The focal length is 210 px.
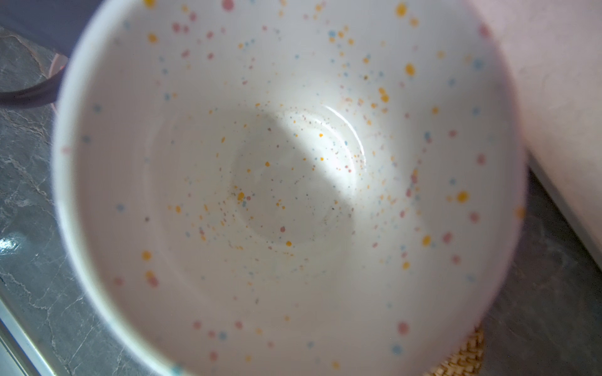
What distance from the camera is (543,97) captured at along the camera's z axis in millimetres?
139

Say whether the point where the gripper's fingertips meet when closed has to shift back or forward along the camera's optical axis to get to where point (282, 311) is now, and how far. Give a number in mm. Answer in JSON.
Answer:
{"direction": "back", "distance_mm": 30}

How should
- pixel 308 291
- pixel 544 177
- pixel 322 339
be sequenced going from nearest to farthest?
pixel 322 339 < pixel 308 291 < pixel 544 177

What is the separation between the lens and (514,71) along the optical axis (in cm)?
14.0

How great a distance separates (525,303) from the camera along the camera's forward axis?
0.141 m

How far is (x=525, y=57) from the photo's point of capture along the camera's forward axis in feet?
0.460

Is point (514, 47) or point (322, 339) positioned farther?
point (514, 47)

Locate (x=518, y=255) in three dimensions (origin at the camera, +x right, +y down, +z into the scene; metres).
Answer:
(0.148, 0.046, 0.142)

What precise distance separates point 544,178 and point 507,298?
0.257 feet

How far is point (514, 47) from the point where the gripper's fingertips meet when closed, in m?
0.204

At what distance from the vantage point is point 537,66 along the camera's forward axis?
0.459 feet

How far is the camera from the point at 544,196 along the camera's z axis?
141mm

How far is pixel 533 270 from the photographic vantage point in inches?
5.55

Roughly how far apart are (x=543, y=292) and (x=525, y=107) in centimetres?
11.7

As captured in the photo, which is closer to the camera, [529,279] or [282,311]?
[282,311]

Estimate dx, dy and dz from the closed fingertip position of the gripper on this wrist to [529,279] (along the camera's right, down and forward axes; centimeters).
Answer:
(15.6, 1.0, 4.7)

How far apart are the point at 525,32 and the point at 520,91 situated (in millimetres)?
37

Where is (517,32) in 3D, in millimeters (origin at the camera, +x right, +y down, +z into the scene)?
(147, -94, 141)

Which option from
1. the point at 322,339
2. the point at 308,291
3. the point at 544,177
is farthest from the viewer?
the point at 544,177

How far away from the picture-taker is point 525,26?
0.140 m

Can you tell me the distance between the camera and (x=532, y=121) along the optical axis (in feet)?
0.458

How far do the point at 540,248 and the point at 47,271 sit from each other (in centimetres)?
34.6

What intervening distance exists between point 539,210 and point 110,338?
12.15 inches

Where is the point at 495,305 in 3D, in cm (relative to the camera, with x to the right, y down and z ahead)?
(13.3, 7.8, 14.2)

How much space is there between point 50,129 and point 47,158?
2.0 centimetres
